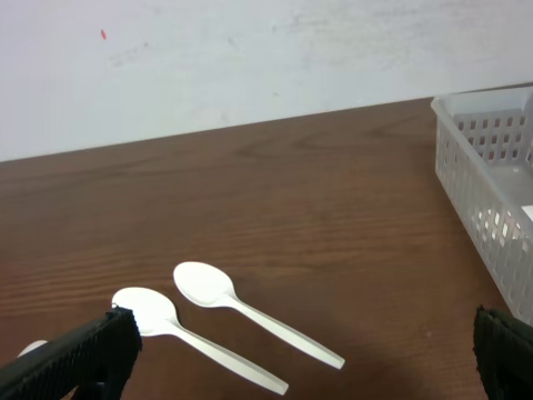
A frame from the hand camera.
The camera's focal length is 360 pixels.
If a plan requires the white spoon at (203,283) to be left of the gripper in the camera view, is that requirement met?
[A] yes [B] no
[A]
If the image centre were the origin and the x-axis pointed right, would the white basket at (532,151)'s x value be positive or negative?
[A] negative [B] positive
[B]
